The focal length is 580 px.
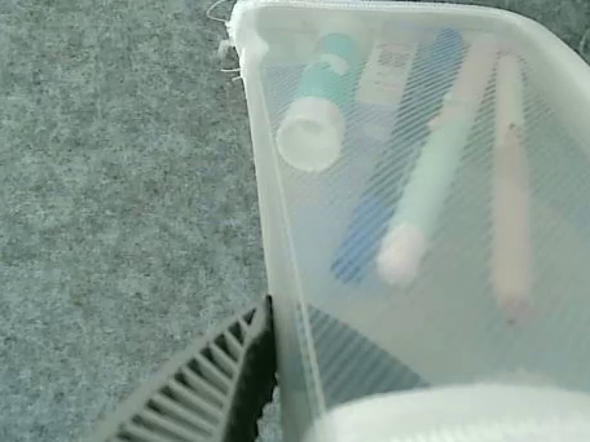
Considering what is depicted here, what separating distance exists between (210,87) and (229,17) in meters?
0.03

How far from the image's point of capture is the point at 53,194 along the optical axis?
0.822 ft

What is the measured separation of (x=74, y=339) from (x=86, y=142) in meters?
0.08

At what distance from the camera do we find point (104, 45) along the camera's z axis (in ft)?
0.85

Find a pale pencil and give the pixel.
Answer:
(510, 197)

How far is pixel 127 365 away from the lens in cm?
24.0

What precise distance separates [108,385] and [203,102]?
0.12 meters

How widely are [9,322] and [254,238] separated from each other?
10.4cm

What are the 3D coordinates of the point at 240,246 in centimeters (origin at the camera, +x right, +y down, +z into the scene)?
(-2.3, 1.0, 24.3)

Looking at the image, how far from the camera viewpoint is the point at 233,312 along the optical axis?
240 mm

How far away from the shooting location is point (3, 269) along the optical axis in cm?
25.0

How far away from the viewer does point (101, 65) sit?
256mm

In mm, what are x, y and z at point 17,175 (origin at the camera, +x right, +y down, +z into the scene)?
(-114, -19, 254)

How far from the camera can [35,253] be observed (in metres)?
0.25

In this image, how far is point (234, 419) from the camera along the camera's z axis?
9.6 centimetres

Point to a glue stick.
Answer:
(315,113)

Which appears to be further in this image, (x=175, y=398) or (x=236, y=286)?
(x=236, y=286)

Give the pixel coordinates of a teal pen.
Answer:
(426, 182)

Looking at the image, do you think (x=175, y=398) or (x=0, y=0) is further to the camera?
(x=0, y=0)

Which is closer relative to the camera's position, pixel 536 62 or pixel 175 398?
pixel 175 398
